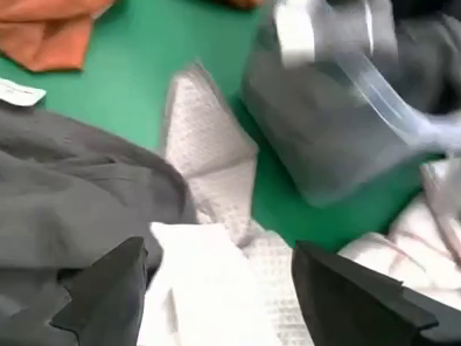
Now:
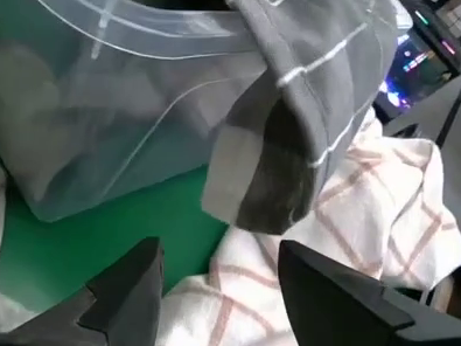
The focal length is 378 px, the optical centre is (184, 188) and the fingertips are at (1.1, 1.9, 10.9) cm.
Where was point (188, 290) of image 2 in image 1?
[370, 239]
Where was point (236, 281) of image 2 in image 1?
[410, 242]
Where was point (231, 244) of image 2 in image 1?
[408, 218]
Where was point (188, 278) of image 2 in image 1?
[370, 233]
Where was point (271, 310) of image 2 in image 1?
[436, 269]
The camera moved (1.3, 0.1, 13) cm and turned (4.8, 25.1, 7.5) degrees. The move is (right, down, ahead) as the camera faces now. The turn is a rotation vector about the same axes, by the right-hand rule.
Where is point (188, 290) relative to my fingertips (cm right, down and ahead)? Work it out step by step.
In image 1: (370, 239)
Lens distortion: small
Without the rotation = (370, 239) rotated by (-4.8, -25.1, -7.5) degrees = (199, 253)
Parallax in y = 253 - 290 = -37 px
Pixels from centre = 253 - 188 = 65 px
Depth = (focal length * move down - pixels from centre * move ahead) / parallax = (378 * 0.1 - 65 * 13) / (-37) = (37.8 - 845) / (-37) = -807.2 / (-37) = 21.8 cm
Right of the camera = (x - centre x) * depth / focal length = (188 - 184) * 21.8 / 378 = 0.2 cm
Down from the camera = (y - centre y) * depth / focal length = (290 - 188) * 21.8 / 378 = 5.9 cm
Offset = (right, down, depth) - fingertips = (0.2, 5.9, 21.8) - (1.1, 1.9, 10.9) = (-0.9, 4.0, 10.9) cm
Between the fingers? no
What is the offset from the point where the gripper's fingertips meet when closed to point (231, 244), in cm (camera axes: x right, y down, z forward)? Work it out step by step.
In image 1: (408, 218)
Lens distortion: small, but the parallax is too slight for a reliable depth
Depth by eye: about 27.5 cm
Right of the camera = (x - centre x) * depth / focal length = (231 - 184) * 27.5 / 378 = 3.4 cm
Down from the camera = (y - centre y) * depth / focal length = (244 - 188) * 27.5 / 378 = 4.1 cm
Offset = (right, down, depth) - fingertips = (3.4, 4.1, 27.5) - (1.1, 1.9, 10.9) = (2.3, 2.2, 16.6) cm
Between the fingers? no
